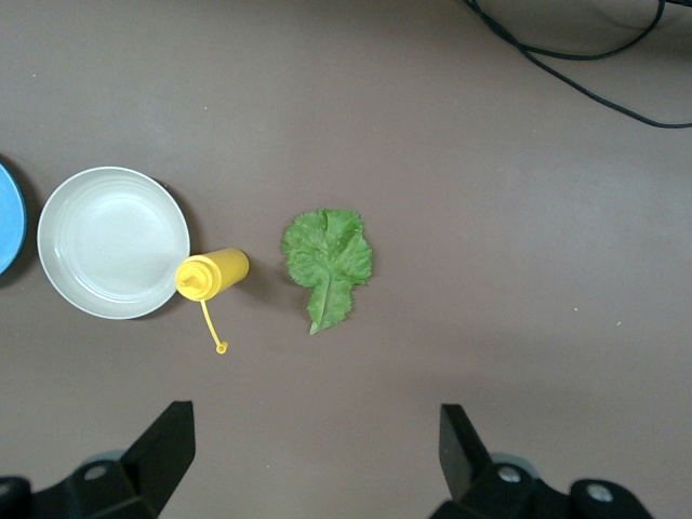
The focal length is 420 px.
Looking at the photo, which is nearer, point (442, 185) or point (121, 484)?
point (121, 484)

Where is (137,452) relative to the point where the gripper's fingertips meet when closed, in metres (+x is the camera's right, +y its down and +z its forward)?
(-0.048, -0.006, -0.048)

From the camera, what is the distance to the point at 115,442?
59.7cm

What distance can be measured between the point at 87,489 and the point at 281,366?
496 millimetres

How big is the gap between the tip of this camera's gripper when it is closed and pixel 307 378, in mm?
438

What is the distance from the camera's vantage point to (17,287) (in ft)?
1.877

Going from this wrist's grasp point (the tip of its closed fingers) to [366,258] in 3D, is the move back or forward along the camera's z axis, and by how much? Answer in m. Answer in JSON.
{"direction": "forward", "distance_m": 0.392}

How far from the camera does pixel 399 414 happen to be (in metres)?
0.592

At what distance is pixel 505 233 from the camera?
56.5 centimetres

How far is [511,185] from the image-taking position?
558 mm

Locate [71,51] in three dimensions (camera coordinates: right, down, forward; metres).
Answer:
(-0.360, -0.274, 0.540)

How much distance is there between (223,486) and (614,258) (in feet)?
2.100

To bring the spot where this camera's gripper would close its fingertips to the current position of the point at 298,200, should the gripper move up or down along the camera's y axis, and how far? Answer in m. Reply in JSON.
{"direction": "up", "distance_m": 0.141}

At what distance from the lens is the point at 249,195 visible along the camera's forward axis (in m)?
0.560

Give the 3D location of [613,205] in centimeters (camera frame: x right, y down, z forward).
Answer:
(35.9, -7.5, 56.1)

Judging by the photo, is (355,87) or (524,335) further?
(524,335)

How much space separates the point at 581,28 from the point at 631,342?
0.428 m

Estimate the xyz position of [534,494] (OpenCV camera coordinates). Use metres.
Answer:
(0.044, 0.056, 0.099)

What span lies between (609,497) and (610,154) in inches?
22.83

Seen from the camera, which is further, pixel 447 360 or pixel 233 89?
pixel 447 360

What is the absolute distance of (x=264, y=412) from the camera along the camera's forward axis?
592 mm

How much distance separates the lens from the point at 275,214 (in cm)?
56.3

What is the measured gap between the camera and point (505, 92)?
0.545 meters

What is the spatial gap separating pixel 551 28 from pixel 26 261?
0.768m

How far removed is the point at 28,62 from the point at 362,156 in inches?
17.82
